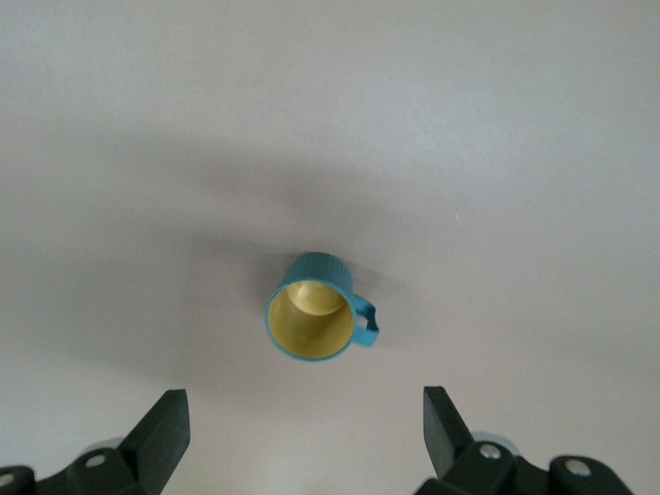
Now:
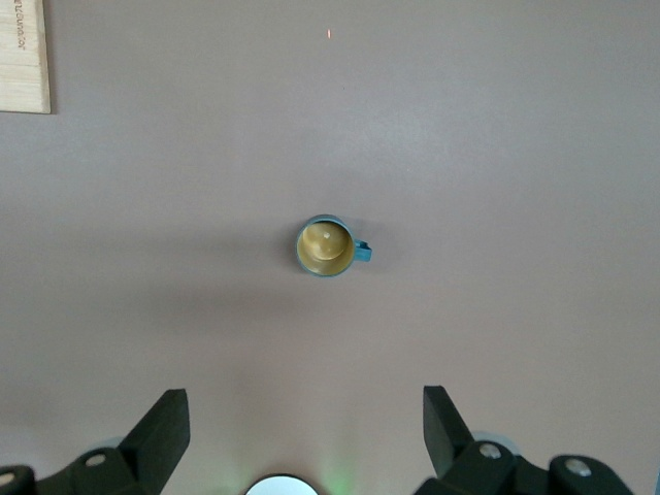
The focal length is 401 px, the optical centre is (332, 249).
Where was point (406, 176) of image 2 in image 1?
[454, 225]
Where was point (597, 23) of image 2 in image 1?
out of view
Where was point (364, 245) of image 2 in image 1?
[370, 318]
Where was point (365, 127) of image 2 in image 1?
[410, 141]
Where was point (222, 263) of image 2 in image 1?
[169, 287]
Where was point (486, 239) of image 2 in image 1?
[543, 335]
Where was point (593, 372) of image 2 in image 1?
out of view
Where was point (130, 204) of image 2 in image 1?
[53, 181]
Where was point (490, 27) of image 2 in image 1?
[646, 22]
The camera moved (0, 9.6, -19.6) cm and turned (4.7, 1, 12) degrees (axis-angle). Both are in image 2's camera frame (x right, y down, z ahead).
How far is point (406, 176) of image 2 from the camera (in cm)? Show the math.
Same point in image 1: (454, 225)
Lens distortion: small
Corrected for the turn = (454, 225) rotated by (-4.7, -1, -12) degrees = (442, 234)
Parallax in y = 234 - 176 = 58 px
Pixels from centre = 234 - 249 = -15 px
Depth = (focal length * move down - pixels from centre * move ahead) / parallax = (401 * 9.6 - (-15) * (-19.6)) / 58 = (3849.6 - 294) / 58 = 3555.6 / 58 = 61.3 cm
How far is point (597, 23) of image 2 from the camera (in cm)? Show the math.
Same point in image 1: out of view, so can't triangulate
Depth by eye ~ 57.2 cm
